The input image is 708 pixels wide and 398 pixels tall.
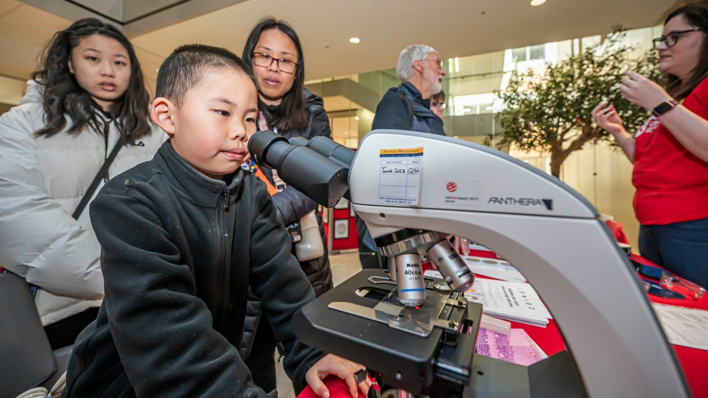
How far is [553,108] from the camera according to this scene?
6.05 feet

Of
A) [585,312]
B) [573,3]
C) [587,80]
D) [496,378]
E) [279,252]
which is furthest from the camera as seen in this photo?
[573,3]

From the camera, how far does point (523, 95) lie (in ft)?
6.73

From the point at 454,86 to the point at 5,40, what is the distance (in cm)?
433

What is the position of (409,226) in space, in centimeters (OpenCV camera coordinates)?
(7, 3, 33)

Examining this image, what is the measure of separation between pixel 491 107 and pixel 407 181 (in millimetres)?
3325

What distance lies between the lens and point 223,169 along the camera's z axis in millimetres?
521

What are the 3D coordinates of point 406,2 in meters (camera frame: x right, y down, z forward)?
(0.41, -1.53, 2.17)

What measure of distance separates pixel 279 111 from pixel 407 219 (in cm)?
89

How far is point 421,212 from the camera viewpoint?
32 cm

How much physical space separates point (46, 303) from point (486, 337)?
1.13 meters

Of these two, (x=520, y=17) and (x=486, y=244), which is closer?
(x=486, y=244)

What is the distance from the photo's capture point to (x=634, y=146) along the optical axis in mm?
1301

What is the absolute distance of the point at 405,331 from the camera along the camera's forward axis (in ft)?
1.07

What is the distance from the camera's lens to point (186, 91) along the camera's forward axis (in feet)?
1.67

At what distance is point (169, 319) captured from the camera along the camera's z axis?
41 cm

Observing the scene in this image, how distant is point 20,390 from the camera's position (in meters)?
0.55

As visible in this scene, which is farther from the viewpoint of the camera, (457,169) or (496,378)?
(496,378)

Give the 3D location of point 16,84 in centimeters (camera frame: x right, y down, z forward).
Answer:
(-267, -91, 221)

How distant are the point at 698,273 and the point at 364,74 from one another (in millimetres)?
4766

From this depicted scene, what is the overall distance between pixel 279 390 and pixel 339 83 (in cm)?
467

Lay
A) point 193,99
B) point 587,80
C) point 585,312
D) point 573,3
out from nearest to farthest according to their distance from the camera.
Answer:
point 585,312 < point 193,99 < point 587,80 < point 573,3

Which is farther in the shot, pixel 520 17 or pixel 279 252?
pixel 520 17
